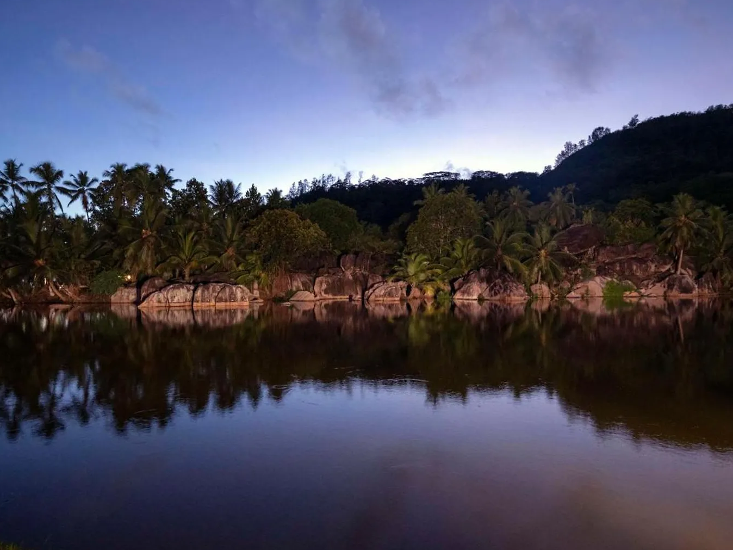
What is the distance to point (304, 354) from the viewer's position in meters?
20.8

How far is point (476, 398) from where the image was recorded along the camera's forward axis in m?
14.1

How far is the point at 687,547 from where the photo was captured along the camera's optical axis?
6803 millimetres

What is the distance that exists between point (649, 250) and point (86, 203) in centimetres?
6031

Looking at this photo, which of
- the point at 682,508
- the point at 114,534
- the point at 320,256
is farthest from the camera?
the point at 320,256

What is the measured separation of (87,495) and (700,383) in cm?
1552

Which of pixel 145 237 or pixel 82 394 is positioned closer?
pixel 82 394

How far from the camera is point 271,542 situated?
21.6ft

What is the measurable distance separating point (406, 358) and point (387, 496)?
11958 millimetres

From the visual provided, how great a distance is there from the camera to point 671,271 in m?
59.6

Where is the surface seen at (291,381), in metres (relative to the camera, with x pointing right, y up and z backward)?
(-2.20, -3.10, -15.97)

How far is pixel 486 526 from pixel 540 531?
2.08ft

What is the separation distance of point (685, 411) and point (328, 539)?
387 inches

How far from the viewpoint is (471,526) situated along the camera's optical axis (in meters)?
7.10

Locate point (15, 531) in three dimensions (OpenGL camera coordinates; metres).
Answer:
(-4.40, -3.22, -6.59)

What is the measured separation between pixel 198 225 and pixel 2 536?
48865mm

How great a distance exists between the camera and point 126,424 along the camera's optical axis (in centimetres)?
1147

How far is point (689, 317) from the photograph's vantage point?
35.2 metres

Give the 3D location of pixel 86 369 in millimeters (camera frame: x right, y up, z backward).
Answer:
(-9098, -3054, -17328)

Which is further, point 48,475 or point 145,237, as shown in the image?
point 145,237

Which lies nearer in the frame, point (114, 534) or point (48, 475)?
point (114, 534)

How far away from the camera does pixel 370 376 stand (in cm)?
1674

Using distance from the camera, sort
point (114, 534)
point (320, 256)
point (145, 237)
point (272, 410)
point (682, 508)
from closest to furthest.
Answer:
point (114, 534)
point (682, 508)
point (272, 410)
point (145, 237)
point (320, 256)
